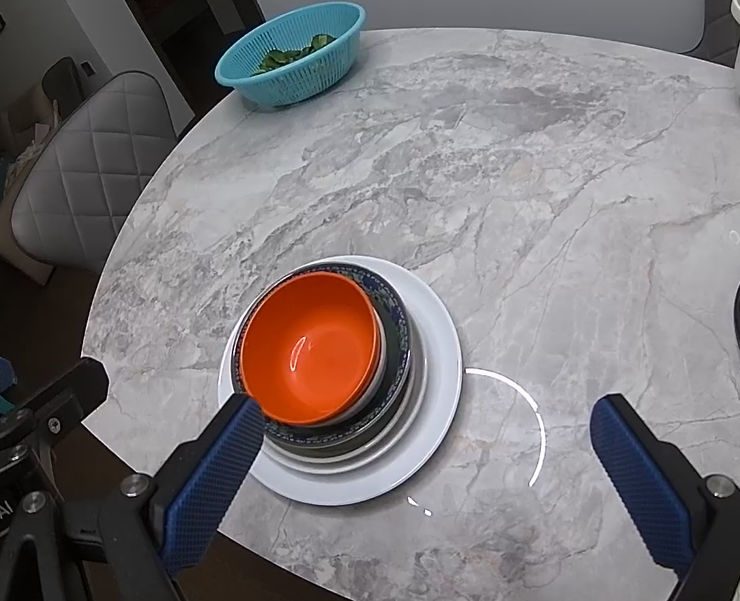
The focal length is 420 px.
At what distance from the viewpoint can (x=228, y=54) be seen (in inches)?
23.56

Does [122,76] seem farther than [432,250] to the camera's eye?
Yes

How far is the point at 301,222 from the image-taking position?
46.8cm

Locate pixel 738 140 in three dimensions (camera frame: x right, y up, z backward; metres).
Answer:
(0.463, 0.203, -0.348)

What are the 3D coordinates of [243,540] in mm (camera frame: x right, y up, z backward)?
(-120, -214, -320)

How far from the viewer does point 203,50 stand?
2.762 metres

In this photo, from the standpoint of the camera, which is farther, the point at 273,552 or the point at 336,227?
the point at 336,227

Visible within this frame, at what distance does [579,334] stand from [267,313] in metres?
0.255

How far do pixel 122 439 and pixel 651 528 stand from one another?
501mm

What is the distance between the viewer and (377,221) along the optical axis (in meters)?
0.437

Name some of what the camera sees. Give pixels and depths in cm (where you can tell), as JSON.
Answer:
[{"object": "marble table", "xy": [527, 189], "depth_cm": 40.3}, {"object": "dark blue patterned bowl", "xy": [394, 336], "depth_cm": 29.4}, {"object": "orange bowl", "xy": [311, 346], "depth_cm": 33.2}, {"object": "teal colander", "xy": [294, 56]}]

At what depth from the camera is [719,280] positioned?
0.961 feet

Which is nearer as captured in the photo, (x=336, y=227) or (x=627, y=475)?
(x=627, y=475)

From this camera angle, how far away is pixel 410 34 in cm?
62.7

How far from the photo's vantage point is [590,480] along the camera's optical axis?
265 mm

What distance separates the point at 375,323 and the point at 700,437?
10.86 inches

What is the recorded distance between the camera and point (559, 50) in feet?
1.668

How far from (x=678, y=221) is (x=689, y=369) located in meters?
0.159
